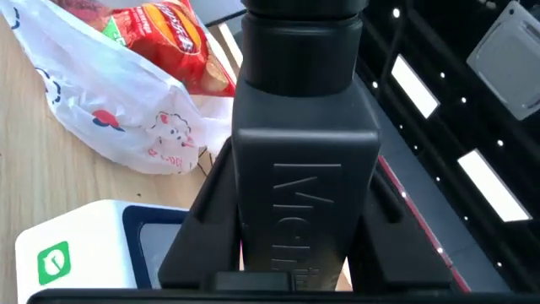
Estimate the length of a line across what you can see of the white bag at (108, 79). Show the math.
Actual span ≈ 8.8 cm
Edges: (78, 136), (125, 48)
Span in pixels = sqrt((125 - 78)^2 + (136 - 48)^2) = 100 px
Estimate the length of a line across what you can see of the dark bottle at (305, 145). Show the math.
Actual span ≈ 3.3 cm
Edges: (233, 145), (379, 145)
Span in pixels = 379 - 233 = 146 px
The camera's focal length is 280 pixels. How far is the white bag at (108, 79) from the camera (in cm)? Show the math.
Distance from the camera = focal length * actual span / span in pixels = 280 * 8.8 / 100 = 24.6 cm
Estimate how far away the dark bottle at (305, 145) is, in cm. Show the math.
Distance from the camera = focal length * actual span / span in pixels = 280 * 3.3 / 146 = 6.3 cm
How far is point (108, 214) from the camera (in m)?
0.153
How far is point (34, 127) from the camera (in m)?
0.212
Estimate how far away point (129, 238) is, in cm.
15.8
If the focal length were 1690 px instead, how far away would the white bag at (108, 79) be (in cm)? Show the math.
Distance from the camera = focal length * actual span / span in pixels = 1690 * 8.8 / 100 = 148.7 cm
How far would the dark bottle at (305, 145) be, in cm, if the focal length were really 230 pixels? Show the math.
Distance from the camera = focal length * actual span / span in pixels = 230 * 3.3 / 146 = 5.2 cm
